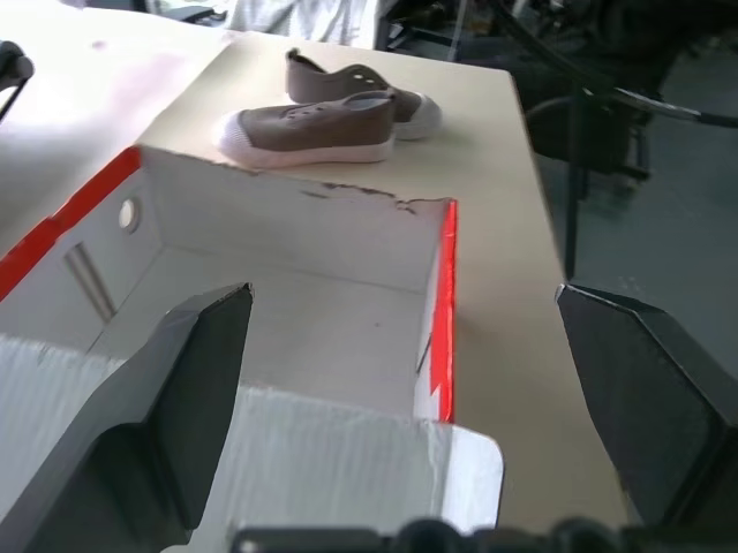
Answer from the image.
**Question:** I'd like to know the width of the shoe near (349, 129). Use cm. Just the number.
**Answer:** 5.0

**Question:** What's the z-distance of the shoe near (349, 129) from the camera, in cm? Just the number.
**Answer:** 39.5

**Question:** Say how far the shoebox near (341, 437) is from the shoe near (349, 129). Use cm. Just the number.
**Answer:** 29.3

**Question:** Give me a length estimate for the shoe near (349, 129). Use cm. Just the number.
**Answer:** 15.8

